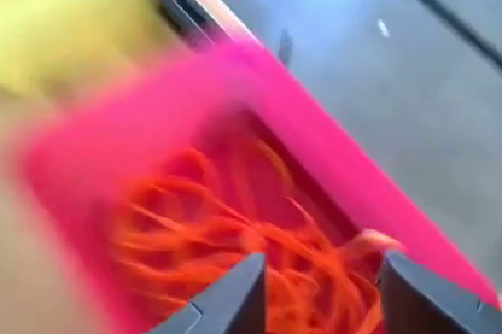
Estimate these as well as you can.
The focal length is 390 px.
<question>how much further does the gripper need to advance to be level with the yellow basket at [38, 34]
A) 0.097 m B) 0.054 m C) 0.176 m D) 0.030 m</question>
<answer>C</answer>
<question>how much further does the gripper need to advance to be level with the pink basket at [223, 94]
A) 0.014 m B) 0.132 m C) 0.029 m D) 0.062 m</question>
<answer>B</answer>
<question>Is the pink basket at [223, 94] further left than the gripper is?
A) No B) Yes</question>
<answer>B</answer>
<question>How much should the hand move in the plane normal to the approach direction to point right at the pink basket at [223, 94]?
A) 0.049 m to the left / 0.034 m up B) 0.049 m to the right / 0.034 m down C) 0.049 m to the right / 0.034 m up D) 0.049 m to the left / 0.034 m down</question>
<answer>A</answer>
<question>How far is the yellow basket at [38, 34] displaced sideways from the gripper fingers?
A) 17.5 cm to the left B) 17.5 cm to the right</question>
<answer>A</answer>
